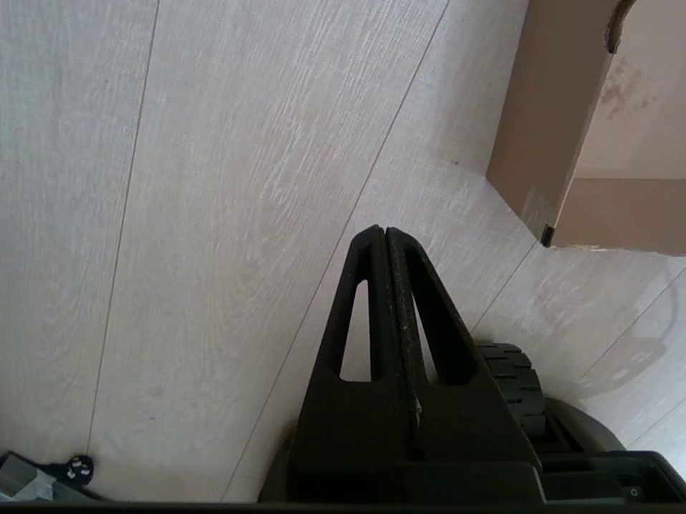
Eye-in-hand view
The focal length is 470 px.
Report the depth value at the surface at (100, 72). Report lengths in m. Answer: 0.35
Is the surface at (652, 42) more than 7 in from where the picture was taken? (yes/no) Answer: Yes.
